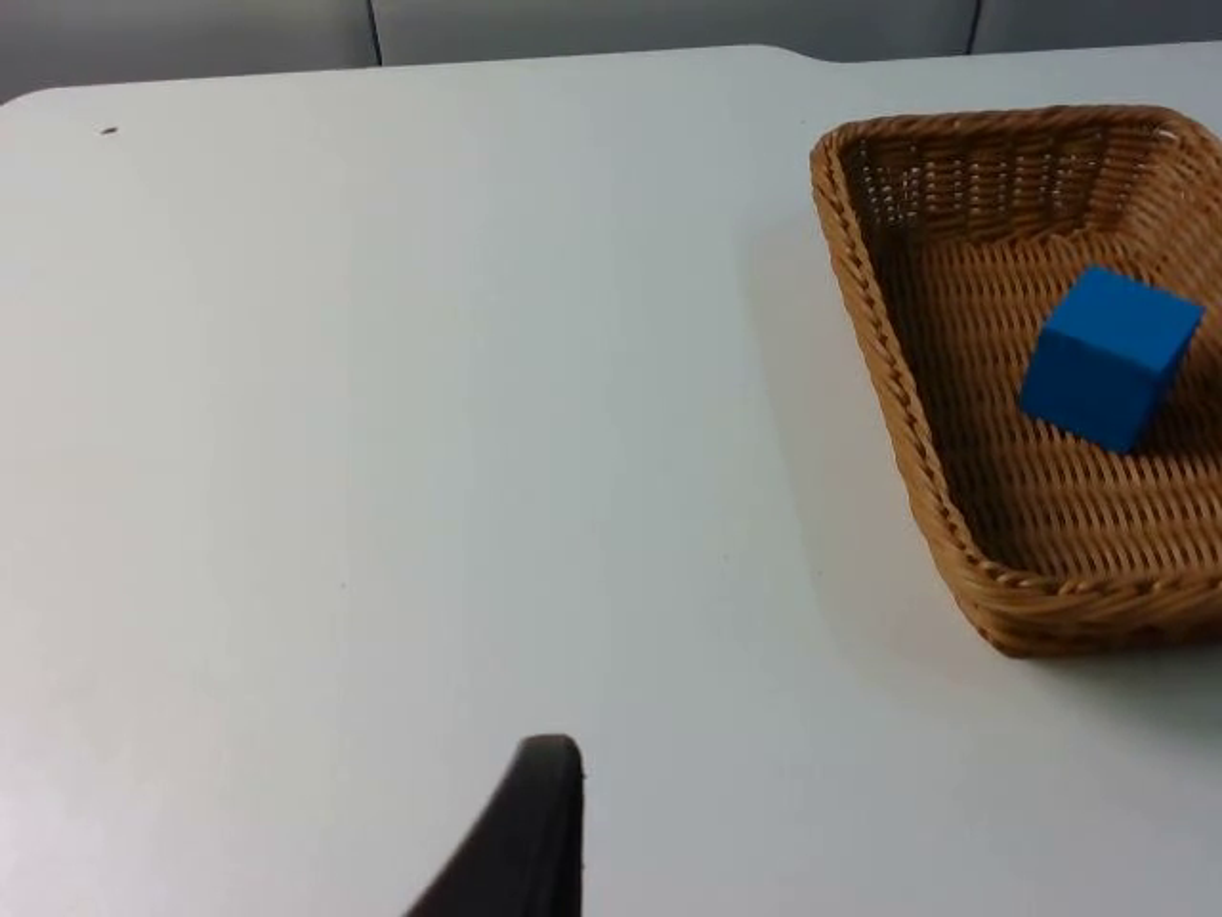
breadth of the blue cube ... 2.2 inches.
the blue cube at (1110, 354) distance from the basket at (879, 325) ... 3.7 inches.
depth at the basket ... 20.3 inches.
